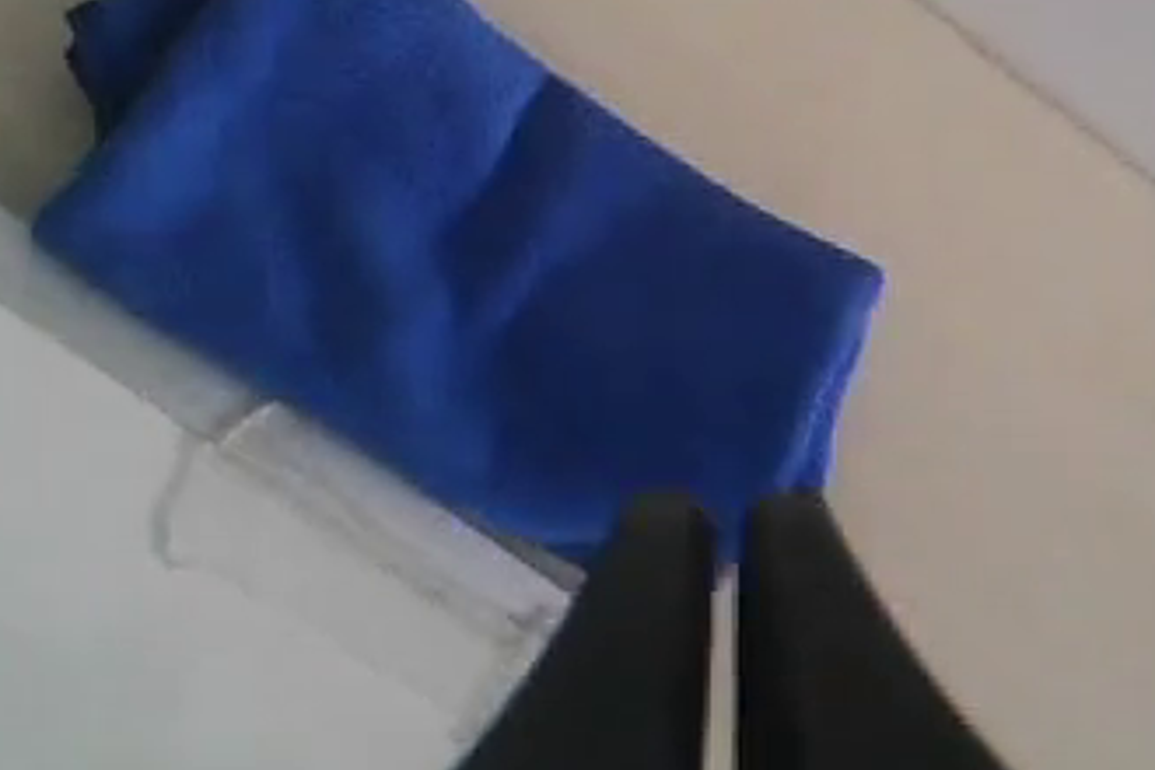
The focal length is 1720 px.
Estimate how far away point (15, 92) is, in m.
0.325
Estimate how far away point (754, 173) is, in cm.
38.4
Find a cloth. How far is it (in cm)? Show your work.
Pixel: (463, 246)
Edges: (318, 421), (569, 84)
Size in the image = √((569 - 318)² + (421 - 84)²) = 420 px
Actual size ≈ 8.0 cm
Depth = focal length × actual size / size in the image = 1720 × 8.0 / 420 = 32.8 cm
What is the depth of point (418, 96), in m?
0.321
